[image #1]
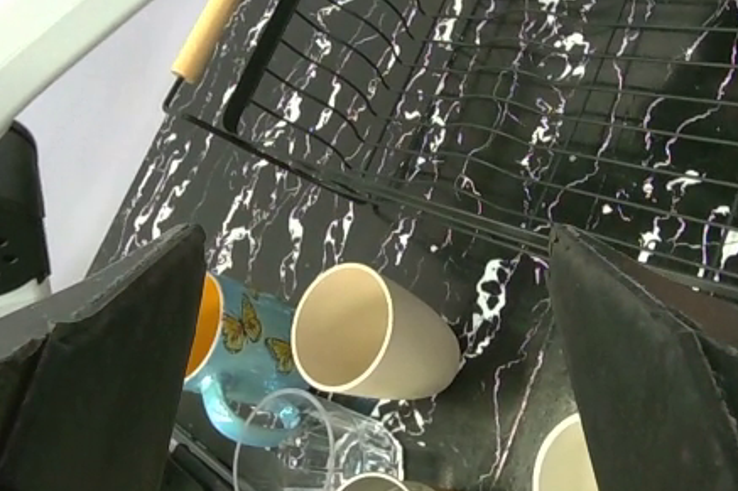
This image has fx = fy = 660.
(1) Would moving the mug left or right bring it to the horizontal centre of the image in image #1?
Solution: right
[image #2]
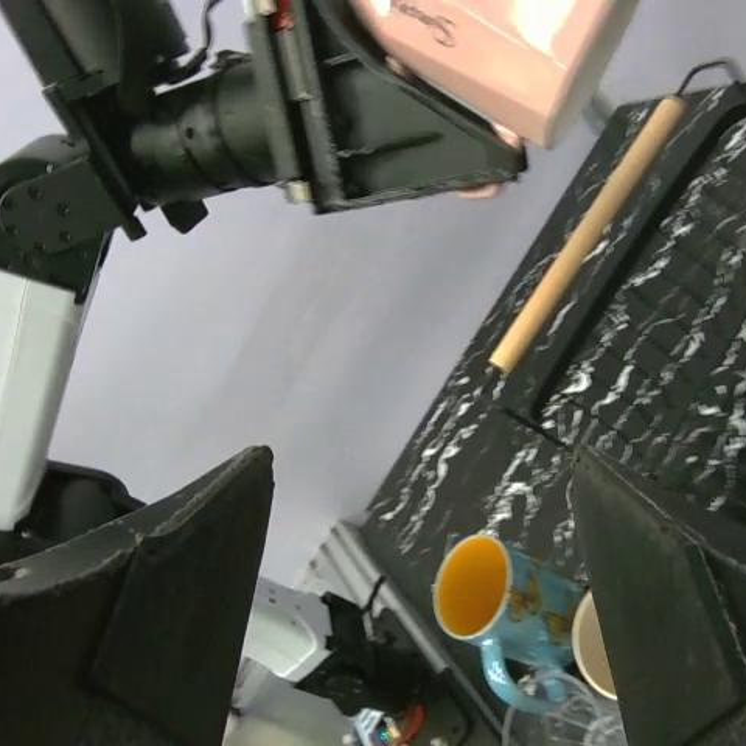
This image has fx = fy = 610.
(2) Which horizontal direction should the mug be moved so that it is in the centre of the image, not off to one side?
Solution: left
